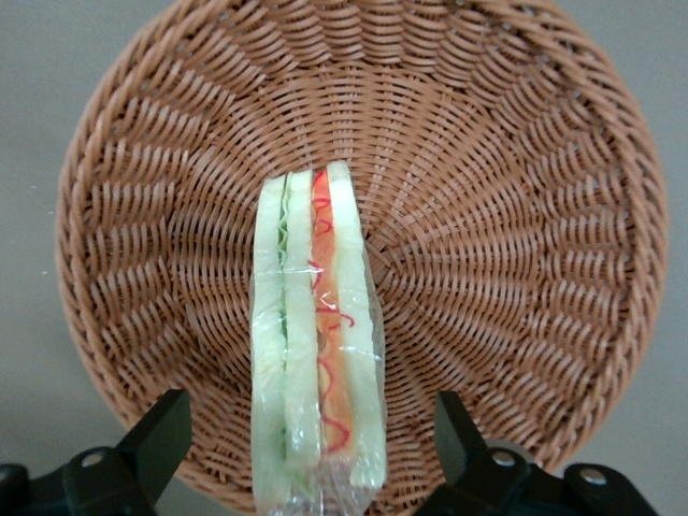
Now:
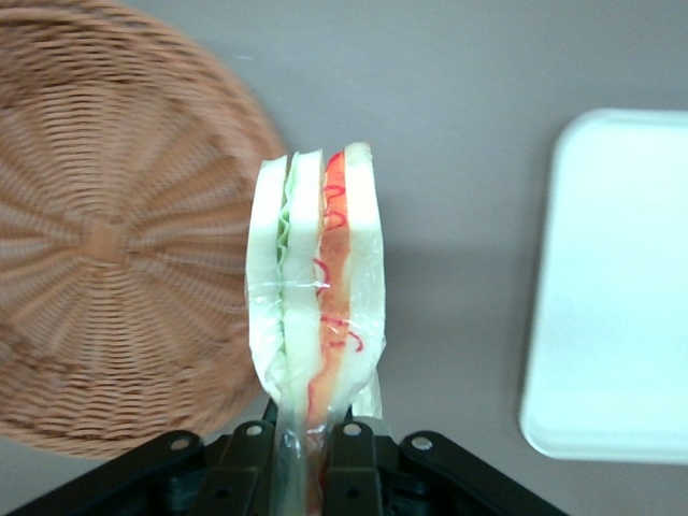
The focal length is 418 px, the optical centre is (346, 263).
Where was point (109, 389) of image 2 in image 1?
hidden
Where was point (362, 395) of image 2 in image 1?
moved
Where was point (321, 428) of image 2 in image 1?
moved
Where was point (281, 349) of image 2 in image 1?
moved
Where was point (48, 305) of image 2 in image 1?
[245, 312]
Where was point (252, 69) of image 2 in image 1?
hidden
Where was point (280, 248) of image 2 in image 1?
moved
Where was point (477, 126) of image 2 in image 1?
out of view
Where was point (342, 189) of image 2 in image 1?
moved
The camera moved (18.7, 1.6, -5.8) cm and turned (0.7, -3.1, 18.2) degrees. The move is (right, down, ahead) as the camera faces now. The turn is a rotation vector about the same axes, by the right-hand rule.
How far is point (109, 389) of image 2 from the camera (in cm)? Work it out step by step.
Same point in image 1: hidden, so can't triangulate
Estimated depth ~ 31.5 cm
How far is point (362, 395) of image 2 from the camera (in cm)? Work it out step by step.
Same point in image 1: it moved, so can't triangulate
Estimated depth ~ 12.7 cm
